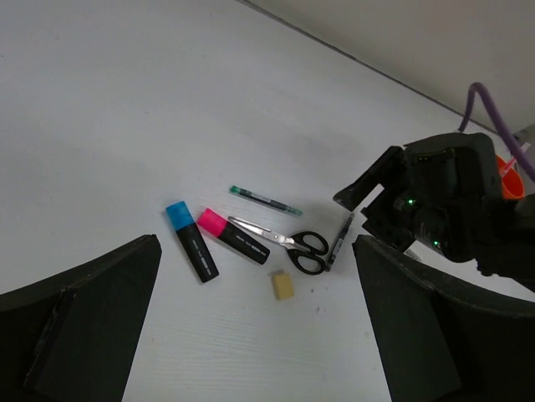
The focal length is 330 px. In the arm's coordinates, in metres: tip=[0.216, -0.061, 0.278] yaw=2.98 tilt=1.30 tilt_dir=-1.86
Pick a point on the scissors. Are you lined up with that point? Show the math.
Scissors: at (298, 249)
Where the gripper would land if lowered vertically: (171, 301)
Offset right in the picture ≈ 0.169 m
Offset up in the picture ≈ 0.078 m
Picture right, in the arm's axes = (cos(yaw), sin(yaw)) = (cos(2.98), sin(2.98)) = (-0.987, 0.161)
Picture up, in the arm's axes = (-sin(yaw), cos(yaw)) = (-0.161, -0.987)
Move = offset right * picture right + offset up * picture up = 0.169 * (-0.987, 0.161) + 0.078 * (-0.161, -0.987) = (-0.179, -0.050) m
Goal = tip + move = (0.216, -0.061) + (-0.179, -0.050) = (0.037, -0.111) m
Length of the move = sqrt((-0.179)^2 + (-0.050)^2) = 0.186 m
Lined up (within 0.02 m)? 0.186 >= 0.02, so no
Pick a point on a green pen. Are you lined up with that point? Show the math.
Green pen: at (247, 194)
Where the gripper would land if lowered vertically: (171, 301)
Offset right in the picture ≈ 0.090 m
Offset up in the picture ≈ 0.148 m
Picture right, in the arm's axes = (cos(yaw), sin(yaw)) = (cos(2.98), sin(2.98)) = (-0.987, 0.161)
Picture up, in the arm's axes = (-sin(yaw), cos(yaw)) = (-0.161, -0.987)
Move = offset right * picture right + offset up * picture up = 0.090 * (-0.987, 0.161) + 0.148 * (-0.161, -0.987) = (-0.113, -0.132) m
Goal = tip + move = (0.216, -0.061) + (-0.113, -0.132) = (0.103, -0.193) m
Length of the move = sqrt((-0.113)^2 + (-0.132)^2) = 0.174 m
Lined up (within 0.02 m)? 0.174 >= 0.02, so no
